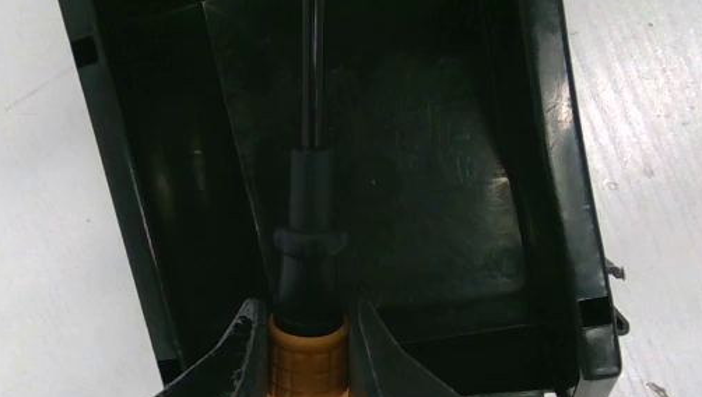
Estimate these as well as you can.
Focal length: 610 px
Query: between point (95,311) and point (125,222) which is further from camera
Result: point (95,311)
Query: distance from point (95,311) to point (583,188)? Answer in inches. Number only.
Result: 8.0
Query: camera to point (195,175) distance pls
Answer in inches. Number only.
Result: 7.6
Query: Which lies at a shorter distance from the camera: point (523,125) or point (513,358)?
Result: point (523,125)
